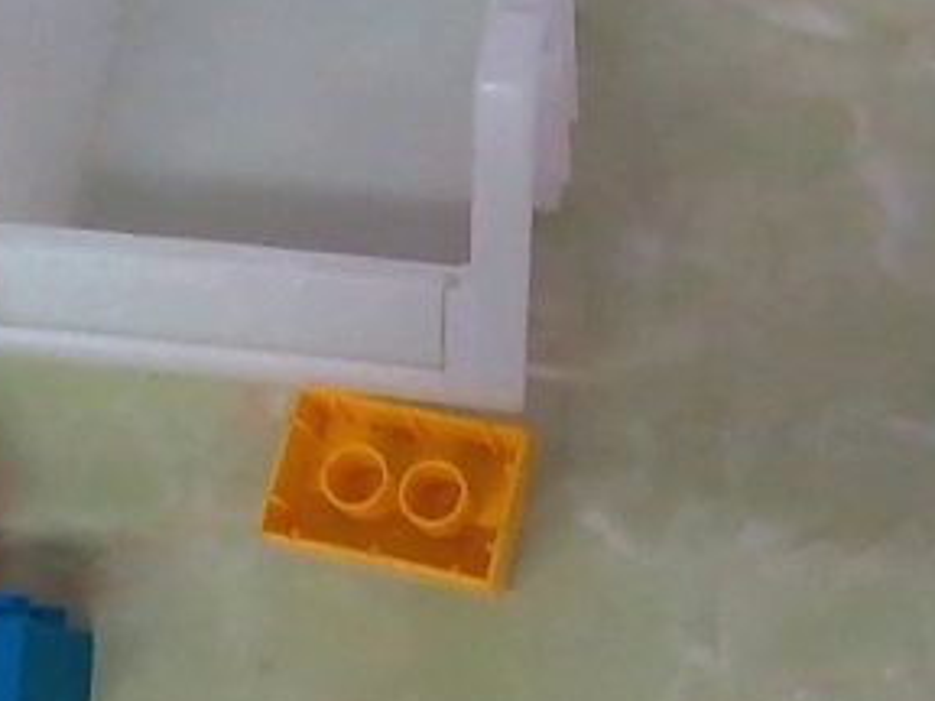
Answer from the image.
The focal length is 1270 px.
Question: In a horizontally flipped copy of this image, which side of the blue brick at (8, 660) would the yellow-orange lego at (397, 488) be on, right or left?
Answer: left

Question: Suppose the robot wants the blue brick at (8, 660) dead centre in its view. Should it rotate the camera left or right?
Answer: left

